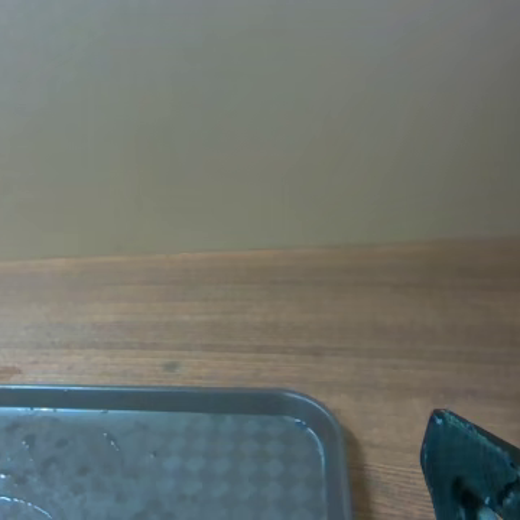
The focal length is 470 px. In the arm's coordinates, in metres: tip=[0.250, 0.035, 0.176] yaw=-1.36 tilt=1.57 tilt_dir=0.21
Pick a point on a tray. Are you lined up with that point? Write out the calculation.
Tray: at (97, 452)
Going straight down, the gripper lands: below the image
Error right in the image: about -0.102 m
Error up in the image: about 0.179 m
Image right, in the arm's axes = (cos(yaw), sin(yaw)) = (cos(-1.36), sin(-1.36)) = (0.209, -0.978)
Image up, in the arm's axes = (-sin(yaw), cos(yaw)) = (0.978, 0.209)
Move = error right * image right + error up * image up = -0.102 * (0.209, -0.978) + 0.179 * (0.978, 0.209) = (0.154, 0.137) m
New position = tip + move = (0.250, 0.035) + (0.154, 0.137) = (0.404, 0.172) m
Distance to move = sqrt(0.154^2 + 0.137^2) = 0.206 m
Lined up (within 0.02 m)? 0.206 >= 0.02, so no
